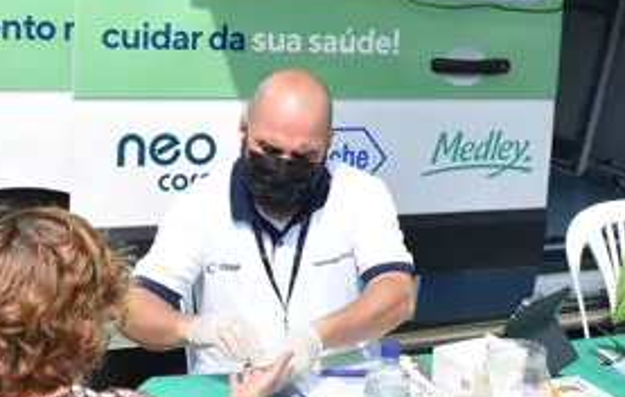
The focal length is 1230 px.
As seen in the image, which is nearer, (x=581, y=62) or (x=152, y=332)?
(x=152, y=332)

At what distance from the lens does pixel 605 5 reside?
229 inches

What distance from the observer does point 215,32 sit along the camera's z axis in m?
3.61

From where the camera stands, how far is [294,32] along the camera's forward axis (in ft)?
12.1

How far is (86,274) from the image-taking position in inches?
74.5

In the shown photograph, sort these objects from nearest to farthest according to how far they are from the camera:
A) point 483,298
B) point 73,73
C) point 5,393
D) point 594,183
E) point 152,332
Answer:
point 5,393, point 152,332, point 73,73, point 483,298, point 594,183

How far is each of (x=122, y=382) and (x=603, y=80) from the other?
110 inches

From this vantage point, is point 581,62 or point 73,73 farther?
point 581,62

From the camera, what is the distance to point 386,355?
229 centimetres

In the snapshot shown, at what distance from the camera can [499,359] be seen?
2.25 m

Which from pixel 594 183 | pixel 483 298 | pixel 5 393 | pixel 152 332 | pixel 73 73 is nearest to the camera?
pixel 5 393

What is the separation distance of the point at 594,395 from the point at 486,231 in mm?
1735

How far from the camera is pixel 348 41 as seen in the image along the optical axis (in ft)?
12.3

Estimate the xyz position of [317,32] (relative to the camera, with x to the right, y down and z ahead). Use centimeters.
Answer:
(1, -50, 371)

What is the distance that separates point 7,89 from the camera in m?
3.46

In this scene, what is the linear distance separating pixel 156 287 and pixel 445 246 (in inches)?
54.5

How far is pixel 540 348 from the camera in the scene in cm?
241

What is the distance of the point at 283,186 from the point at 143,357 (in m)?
1.87

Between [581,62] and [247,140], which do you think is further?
[581,62]

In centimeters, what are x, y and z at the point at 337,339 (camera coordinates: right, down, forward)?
(6, 30, 271)

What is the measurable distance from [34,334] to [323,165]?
1.19 meters

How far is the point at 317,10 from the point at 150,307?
1.27 m

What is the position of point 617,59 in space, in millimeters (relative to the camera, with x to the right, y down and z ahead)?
(1458, -662, 5789)
